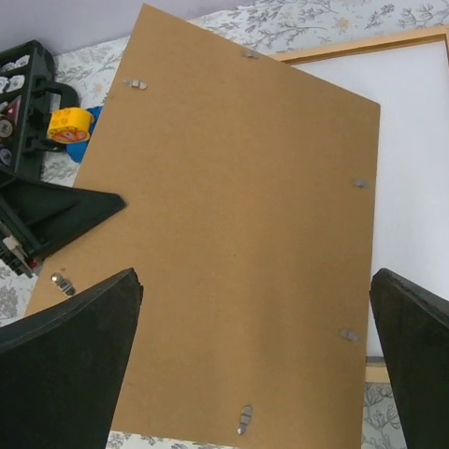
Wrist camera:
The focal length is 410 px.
<question>How far away is the backing board at column 231, row 152 from the hand's fingertips?
A) 56.0 centimeters B) 27.0 centimeters C) 18.7 centimeters D) 38.9 centimeters</question>
<answer>B) 27.0 centimeters</answer>
